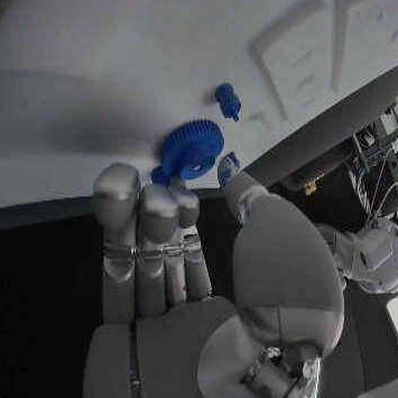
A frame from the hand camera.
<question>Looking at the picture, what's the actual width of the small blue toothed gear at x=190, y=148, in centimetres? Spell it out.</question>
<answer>six centimetres</answer>
